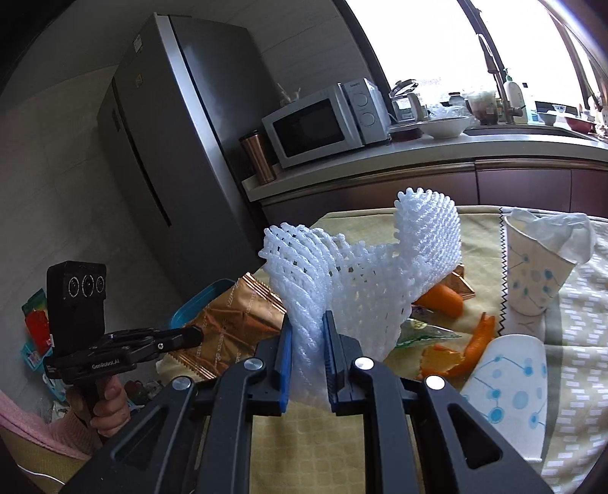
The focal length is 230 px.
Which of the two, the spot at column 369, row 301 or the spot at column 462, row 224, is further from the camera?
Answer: the spot at column 462, row 224
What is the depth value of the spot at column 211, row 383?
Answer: 2.8 inches
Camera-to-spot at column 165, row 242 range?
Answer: 45.5 inches
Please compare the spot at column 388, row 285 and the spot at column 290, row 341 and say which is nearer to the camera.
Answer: the spot at column 290, row 341
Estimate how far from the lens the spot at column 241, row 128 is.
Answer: 32.2 inches
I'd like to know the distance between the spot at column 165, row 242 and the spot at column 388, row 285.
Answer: 52.5 inches
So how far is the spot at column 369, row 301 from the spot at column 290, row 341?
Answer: 2.3 inches
